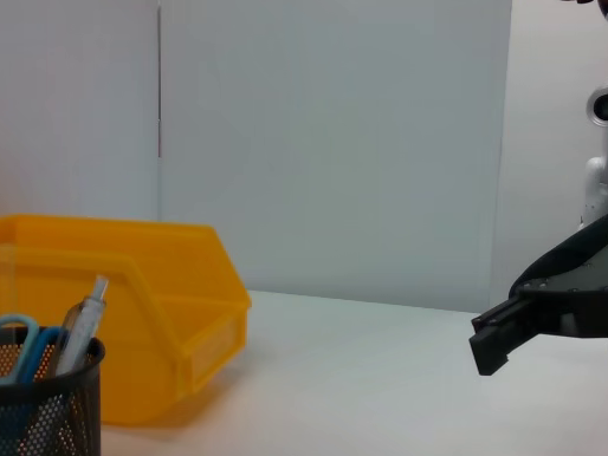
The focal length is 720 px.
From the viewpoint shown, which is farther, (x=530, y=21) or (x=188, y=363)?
(x=530, y=21)

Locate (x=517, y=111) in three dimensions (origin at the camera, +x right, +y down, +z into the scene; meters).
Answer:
(0.772, -0.423, 2.670)

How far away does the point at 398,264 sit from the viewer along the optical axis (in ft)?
2.772

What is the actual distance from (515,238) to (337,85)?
81.13 inches

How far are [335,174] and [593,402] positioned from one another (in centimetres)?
39.1

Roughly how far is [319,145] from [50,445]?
0.594 meters

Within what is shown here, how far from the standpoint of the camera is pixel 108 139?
0.765 meters

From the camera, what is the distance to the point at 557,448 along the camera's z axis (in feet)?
1.578

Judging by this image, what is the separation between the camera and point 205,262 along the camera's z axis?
575mm

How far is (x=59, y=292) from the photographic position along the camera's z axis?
46.6 cm

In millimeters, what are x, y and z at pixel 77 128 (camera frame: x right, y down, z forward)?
(-224, -99, 707)

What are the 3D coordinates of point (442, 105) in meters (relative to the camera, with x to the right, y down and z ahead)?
(0.154, -0.136, 0.812)

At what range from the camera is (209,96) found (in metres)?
0.863

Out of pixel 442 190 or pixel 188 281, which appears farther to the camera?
pixel 442 190

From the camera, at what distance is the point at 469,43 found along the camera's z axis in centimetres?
79.9

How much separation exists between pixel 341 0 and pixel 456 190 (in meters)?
0.250

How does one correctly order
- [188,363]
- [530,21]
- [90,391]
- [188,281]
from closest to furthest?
[90,391], [188,363], [188,281], [530,21]

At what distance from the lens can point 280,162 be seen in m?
0.857

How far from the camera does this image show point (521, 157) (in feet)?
8.835

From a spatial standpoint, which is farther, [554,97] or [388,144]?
[554,97]

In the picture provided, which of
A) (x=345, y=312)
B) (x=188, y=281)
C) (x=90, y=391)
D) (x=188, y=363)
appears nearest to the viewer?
(x=90, y=391)

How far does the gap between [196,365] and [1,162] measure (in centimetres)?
26.5

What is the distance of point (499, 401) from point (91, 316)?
1.138ft
